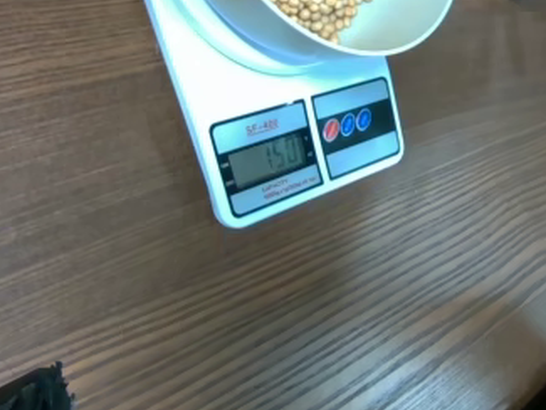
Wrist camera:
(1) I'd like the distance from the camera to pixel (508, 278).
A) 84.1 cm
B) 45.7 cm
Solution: B)
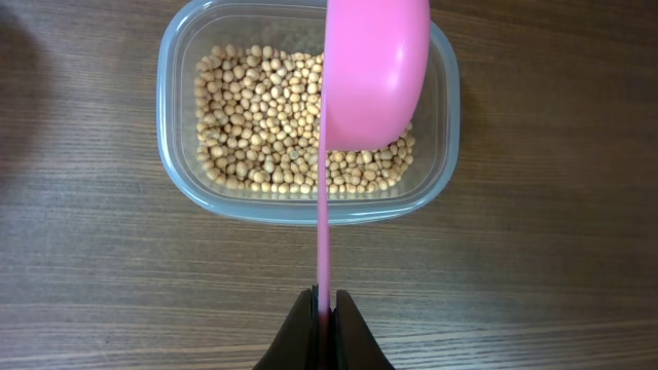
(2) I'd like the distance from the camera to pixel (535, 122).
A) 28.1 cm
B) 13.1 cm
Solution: A)
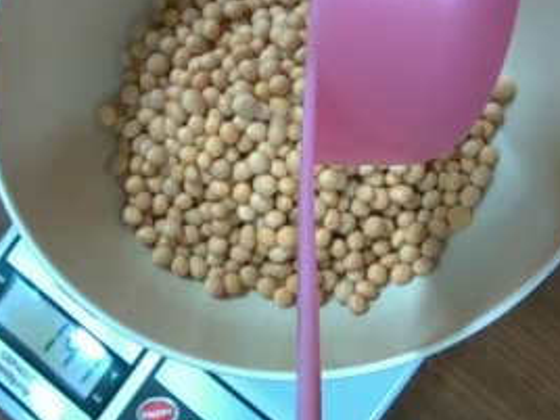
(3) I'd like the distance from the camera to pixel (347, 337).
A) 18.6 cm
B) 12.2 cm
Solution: A)
